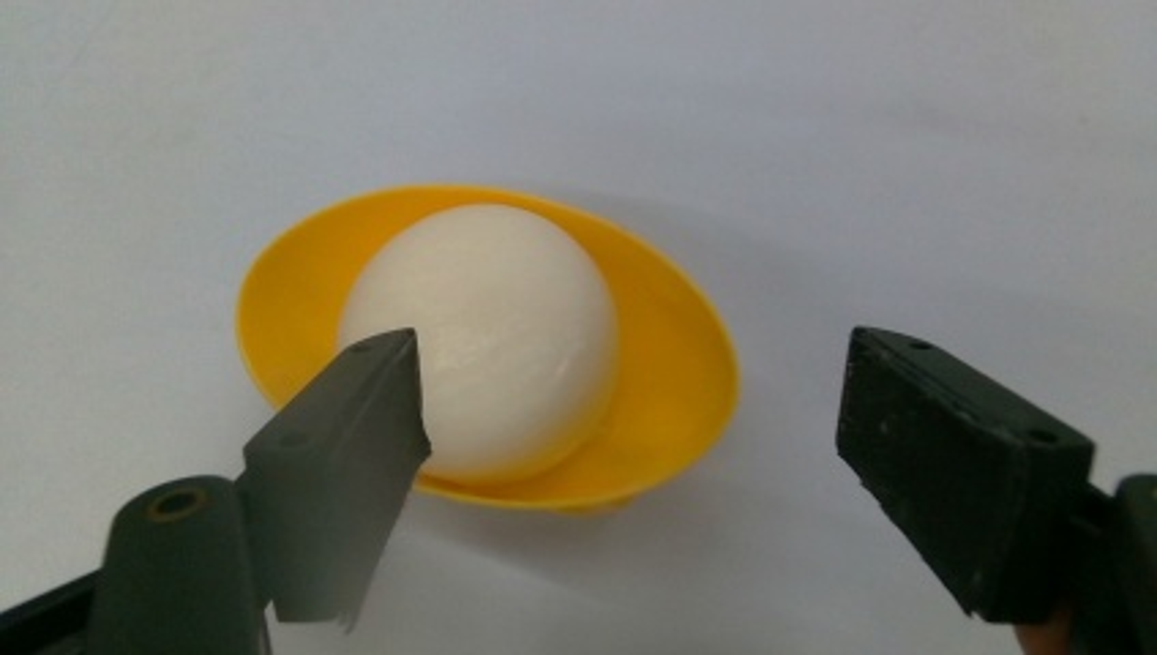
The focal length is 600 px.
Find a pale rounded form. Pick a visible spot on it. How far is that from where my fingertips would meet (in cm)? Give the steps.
Where the fingertips would meet: pixel (624, 361), depth ≈ 11.2 cm
Pale rounded form: pixel (484, 279), depth ≈ 13.9 cm
Ahead = object depth - fingertip depth = 13.9 - 11.2 = 2.7 cm
Right of the fingertips ≈ -3.1 cm
Down from the fingertips ≈ -1.8 cm
Total distance = √(ahead² + right² + down²) = √(2.7² + (-3.1)² + (-1.8)²) = 4.5 cm
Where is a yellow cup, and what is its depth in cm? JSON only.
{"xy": [279, 307], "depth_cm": 16.2}
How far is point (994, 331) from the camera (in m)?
0.175
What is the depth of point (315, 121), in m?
0.248
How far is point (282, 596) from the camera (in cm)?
6.8
